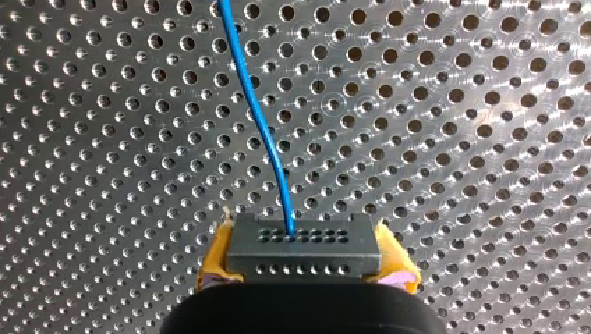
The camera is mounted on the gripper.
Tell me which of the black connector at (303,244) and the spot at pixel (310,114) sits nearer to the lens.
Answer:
the black connector at (303,244)
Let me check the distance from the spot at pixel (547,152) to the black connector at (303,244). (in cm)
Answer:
20.4 centimeters
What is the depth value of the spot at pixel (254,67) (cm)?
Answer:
25.4 centimeters
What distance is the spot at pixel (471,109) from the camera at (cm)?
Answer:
24.8 centimeters
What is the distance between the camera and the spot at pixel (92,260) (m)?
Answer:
0.340 meters
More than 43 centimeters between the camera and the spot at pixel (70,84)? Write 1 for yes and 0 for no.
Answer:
0
